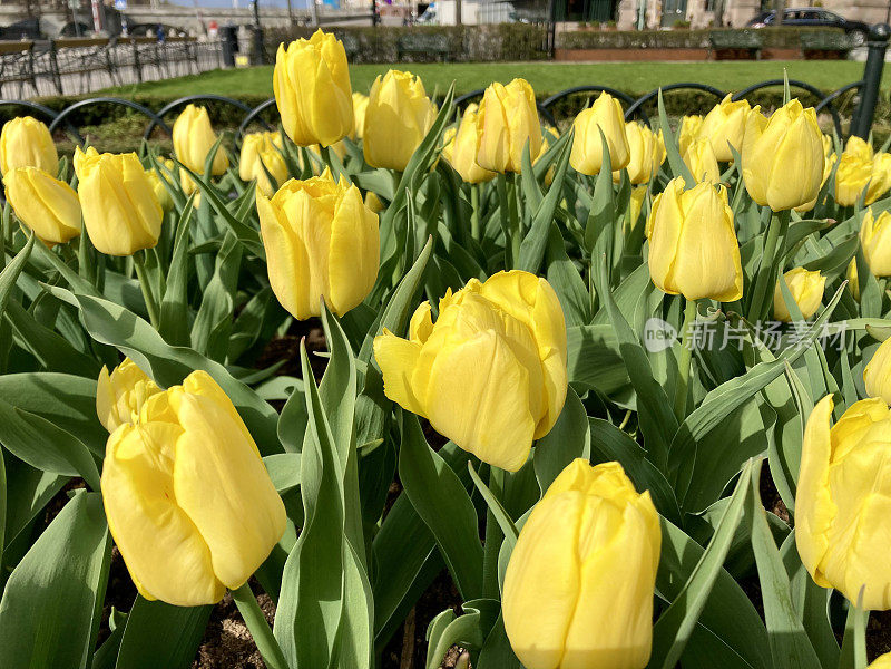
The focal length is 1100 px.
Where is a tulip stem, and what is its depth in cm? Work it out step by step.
Position in the image: (685, 360)
Opposite edges: (678, 419), (691, 300)
Span in the image = √((691 − 678)² + (419 − 300)²) = 120 px
Actual span ≈ 7.0 cm
Distance from the camera = focal length × actual span ÷ span in the image = 1100 × 7.0 ÷ 120 = 64.2 cm
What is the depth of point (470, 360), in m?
0.501
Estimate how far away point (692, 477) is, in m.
0.648
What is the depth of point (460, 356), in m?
0.502
